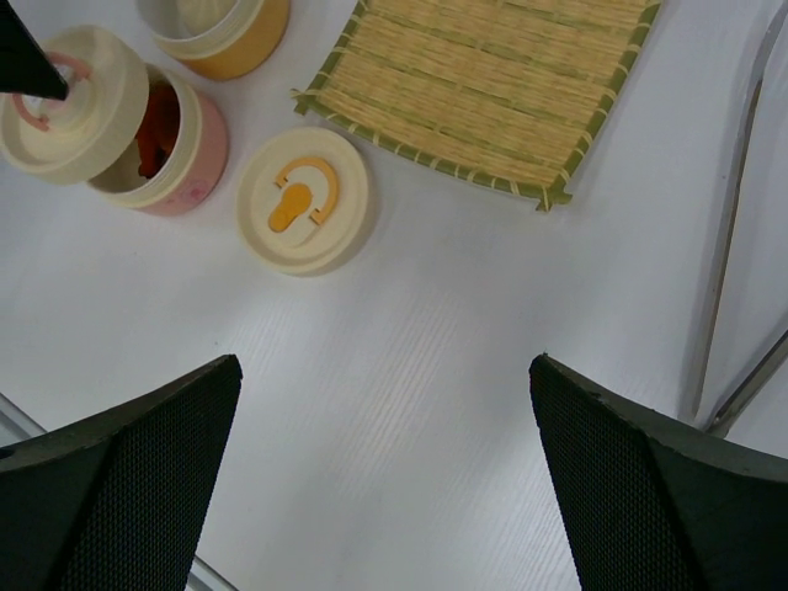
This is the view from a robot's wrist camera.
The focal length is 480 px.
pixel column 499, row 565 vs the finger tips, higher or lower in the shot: lower
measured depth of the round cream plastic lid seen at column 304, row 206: 36.5 centimeters
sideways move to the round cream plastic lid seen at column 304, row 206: left 6.3 centimeters
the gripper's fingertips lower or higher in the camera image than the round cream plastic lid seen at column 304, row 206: lower
